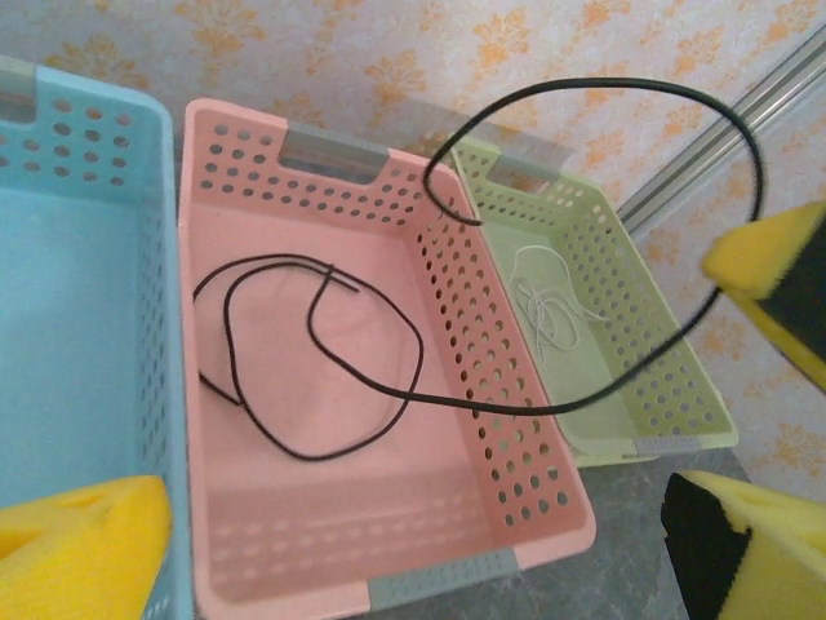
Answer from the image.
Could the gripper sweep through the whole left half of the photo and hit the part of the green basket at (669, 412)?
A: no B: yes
A
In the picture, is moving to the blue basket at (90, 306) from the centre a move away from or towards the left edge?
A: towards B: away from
A
